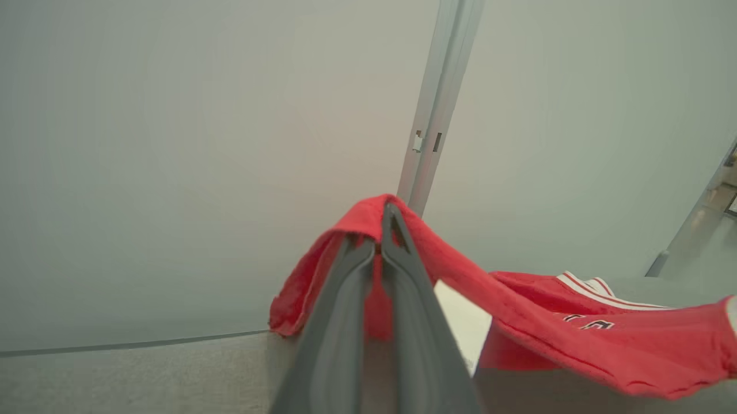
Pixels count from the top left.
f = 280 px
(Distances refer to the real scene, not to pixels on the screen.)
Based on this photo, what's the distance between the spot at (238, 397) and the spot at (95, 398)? 7.9 centimetres
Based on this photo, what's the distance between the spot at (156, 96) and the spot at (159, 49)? 5.0 centimetres
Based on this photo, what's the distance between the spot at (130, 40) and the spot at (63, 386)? 30.7 centimetres
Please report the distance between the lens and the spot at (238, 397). 16.4 centimetres
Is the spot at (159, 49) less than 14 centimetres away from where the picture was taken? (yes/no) no
